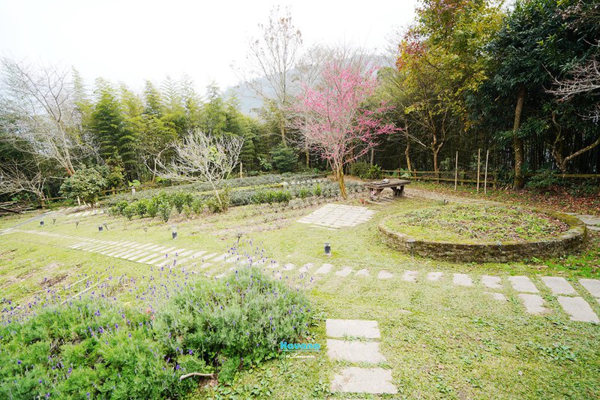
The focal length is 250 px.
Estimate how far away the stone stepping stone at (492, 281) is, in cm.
281.8
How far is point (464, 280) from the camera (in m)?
2.914
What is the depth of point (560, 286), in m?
2.617
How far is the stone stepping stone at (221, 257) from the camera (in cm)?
414.6
